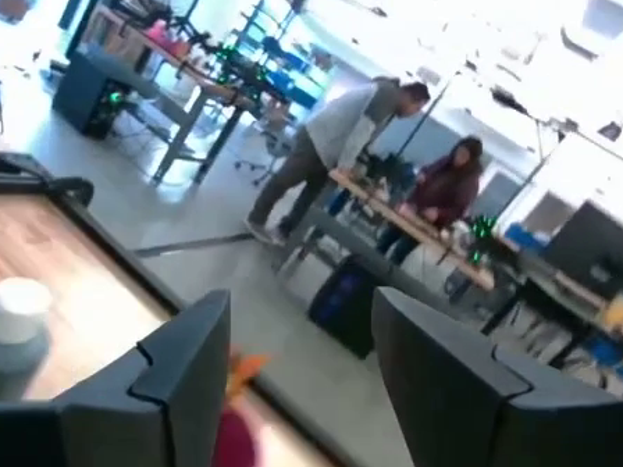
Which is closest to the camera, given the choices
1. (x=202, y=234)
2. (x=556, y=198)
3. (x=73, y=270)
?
(x=73, y=270)

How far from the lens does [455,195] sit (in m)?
3.11

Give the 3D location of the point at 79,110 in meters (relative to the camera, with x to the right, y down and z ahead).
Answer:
(-1.706, -0.908, 3.183)

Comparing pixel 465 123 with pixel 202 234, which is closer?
pixel 202 234

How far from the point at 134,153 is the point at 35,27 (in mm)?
1949

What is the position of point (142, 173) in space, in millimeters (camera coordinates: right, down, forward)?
(-1274, -456, 3311)

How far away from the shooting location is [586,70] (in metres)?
3.84

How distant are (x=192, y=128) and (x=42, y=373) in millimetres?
3250

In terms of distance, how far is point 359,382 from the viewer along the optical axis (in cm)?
265.6

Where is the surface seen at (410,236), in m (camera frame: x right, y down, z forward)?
(0.677, 0.023, 3.212)

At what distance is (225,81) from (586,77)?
9.537 ft

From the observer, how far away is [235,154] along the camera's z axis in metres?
5.03

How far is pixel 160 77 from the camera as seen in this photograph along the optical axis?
351.3 cm

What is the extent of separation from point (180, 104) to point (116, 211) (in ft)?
3.82

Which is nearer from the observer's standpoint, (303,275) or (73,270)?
(73,270)

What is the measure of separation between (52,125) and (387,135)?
97.27 inches

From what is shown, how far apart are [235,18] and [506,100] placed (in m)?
2.52

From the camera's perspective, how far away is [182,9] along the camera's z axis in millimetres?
3970

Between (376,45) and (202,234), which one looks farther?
(376,45)

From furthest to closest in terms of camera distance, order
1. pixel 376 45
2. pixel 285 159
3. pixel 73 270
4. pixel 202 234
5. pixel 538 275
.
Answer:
pixel 376 45, pixel 285 159, pixel 202 234, pixel 538 275, pixel 73 270

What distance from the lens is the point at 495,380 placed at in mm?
68

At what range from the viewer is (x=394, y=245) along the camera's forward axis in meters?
3.21

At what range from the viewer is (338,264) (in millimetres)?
2939
